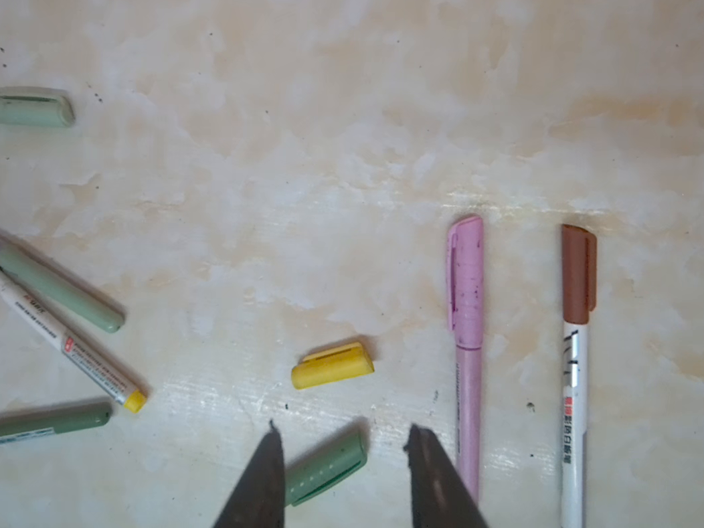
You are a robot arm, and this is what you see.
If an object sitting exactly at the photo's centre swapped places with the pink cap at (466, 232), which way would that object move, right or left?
right

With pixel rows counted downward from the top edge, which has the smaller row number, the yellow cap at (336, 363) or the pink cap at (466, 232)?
the pink cap

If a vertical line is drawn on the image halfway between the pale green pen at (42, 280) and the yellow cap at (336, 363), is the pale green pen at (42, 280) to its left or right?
left

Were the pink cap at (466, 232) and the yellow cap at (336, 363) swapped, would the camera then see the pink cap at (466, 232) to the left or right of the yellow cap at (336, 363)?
left

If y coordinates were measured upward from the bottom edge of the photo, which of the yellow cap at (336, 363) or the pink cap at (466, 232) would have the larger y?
the pink cap

